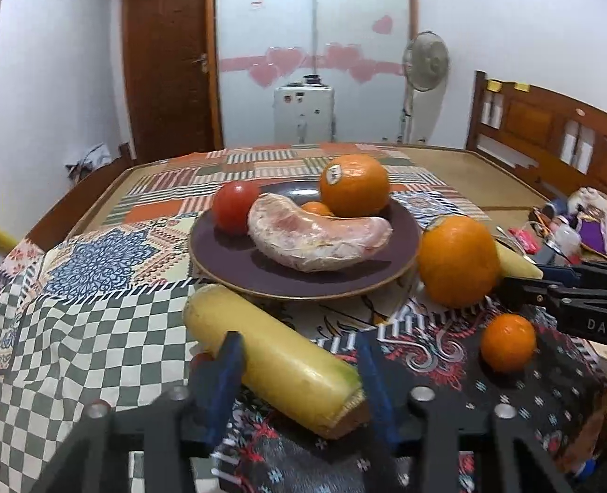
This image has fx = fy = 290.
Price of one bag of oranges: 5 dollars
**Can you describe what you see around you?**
I see a room with a patchwork-patterned cloth spread out in front of me, holding a dark plate and several fruit-like items. Behind it are a brown wooden door, pale panels decorated with pink hearts, and a standing fan. A wooden headboard and some clutter are on the right.

**What's the spatial distance between the small orange seen at x=508, y=341 and the dark purple plate seen at x=255, y=273 in cm? Number only.**
17.3

**Please tell me the depth of the point at x=202, y=28 as seen from the camera. In cm, please. Number only.**
188.8

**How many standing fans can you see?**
I can see one standing fan.

**From where the camera sits, does the peeled pomelo segment seen at x=316, y=239 lie nearer than the tomato seen at x=235, y=206?**
yes

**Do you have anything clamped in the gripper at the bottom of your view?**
No, my jaws look open, with a yellow-green cylindrical item just beyond them.

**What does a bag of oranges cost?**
A bag of oranges costs 5 dollars.

